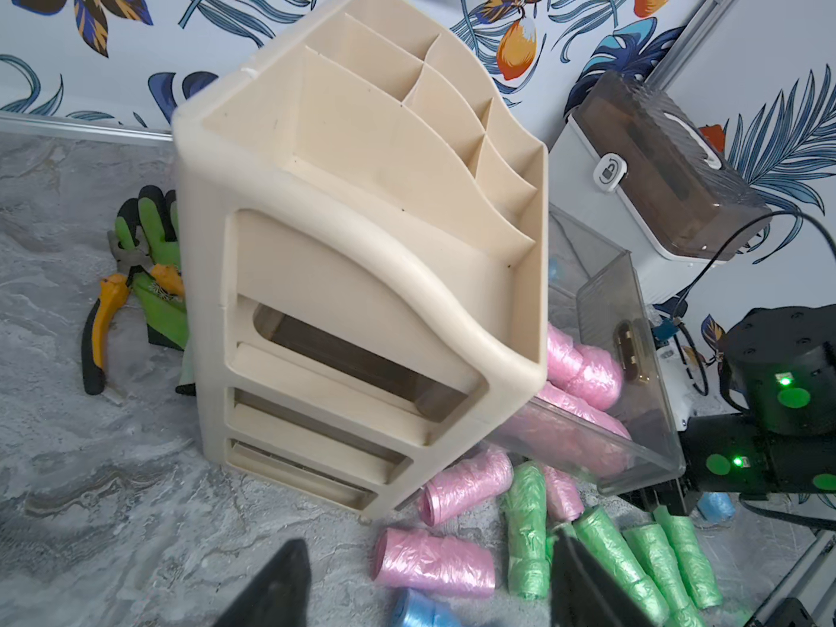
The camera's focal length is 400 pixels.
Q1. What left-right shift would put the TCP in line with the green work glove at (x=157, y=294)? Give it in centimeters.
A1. left by 25.8 centimeters

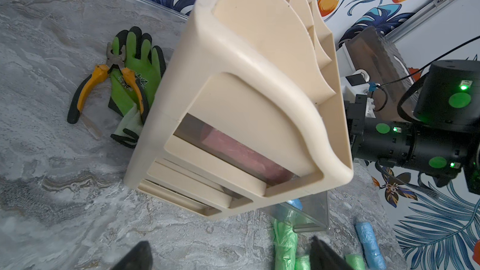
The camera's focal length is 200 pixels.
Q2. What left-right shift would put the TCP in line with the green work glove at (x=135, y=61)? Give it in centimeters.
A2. left by 18.1 centimeters

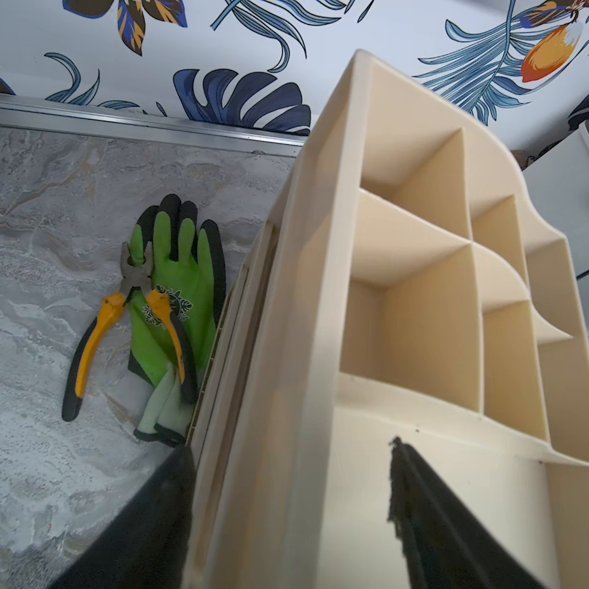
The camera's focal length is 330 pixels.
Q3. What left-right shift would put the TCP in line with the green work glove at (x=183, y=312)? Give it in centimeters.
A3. left by 11.3 centimeters

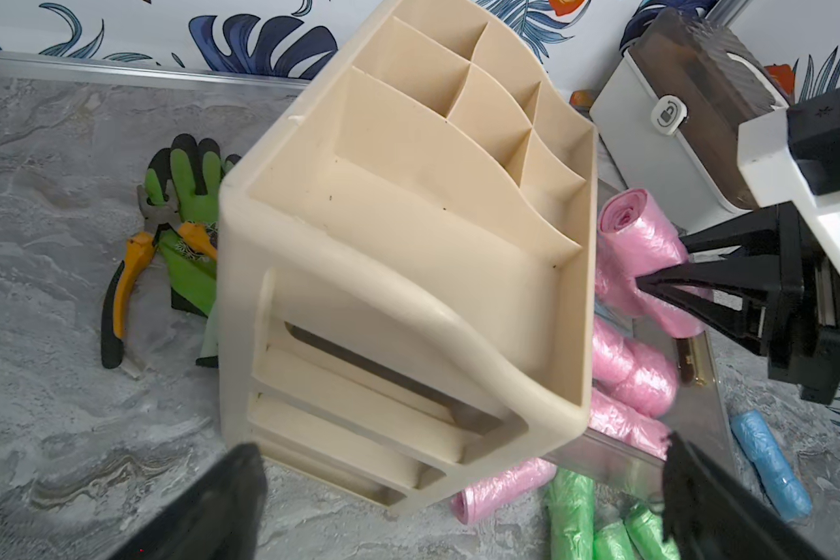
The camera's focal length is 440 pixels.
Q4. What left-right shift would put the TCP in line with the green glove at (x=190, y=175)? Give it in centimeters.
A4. left by 26.8 centimeters

